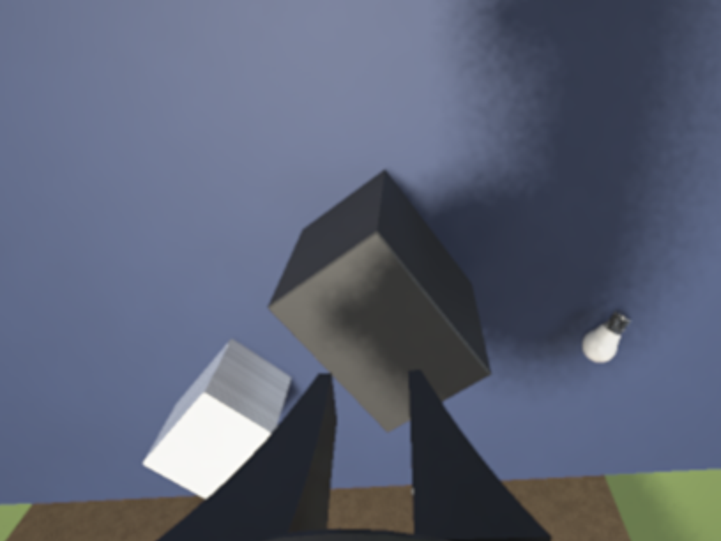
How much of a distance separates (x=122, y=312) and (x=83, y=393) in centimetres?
7.7

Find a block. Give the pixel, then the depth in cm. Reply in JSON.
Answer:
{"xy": [220, 419], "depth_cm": 32.9}

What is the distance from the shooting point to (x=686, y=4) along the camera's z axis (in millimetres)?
271

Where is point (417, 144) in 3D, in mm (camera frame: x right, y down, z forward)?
(32, -68, 310)

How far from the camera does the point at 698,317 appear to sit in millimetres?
341

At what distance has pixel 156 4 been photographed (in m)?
0.292

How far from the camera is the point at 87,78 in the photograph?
1.018 feet

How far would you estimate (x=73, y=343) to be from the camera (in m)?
0.385

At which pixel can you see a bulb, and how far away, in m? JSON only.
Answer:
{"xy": [605, 336], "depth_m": 0.334}

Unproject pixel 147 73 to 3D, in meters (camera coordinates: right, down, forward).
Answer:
(-0.109, -0.101, 0.307)

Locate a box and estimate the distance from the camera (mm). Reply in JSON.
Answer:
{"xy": [382, 303], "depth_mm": 245}

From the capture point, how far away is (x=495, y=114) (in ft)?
0.984

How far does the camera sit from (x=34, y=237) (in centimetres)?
35.3

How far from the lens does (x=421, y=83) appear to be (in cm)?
29.7
